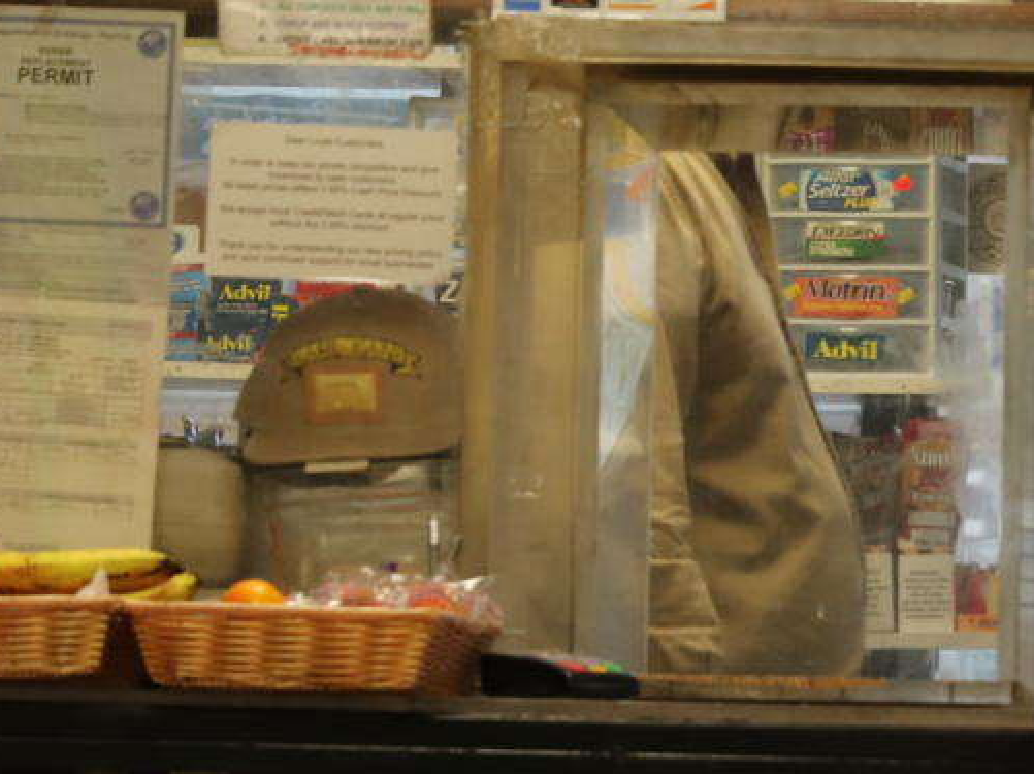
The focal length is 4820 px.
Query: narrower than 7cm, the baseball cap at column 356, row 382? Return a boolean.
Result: false
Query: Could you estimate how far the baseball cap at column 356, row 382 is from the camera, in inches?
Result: 166.4
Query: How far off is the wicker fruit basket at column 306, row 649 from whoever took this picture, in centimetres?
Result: 356.3
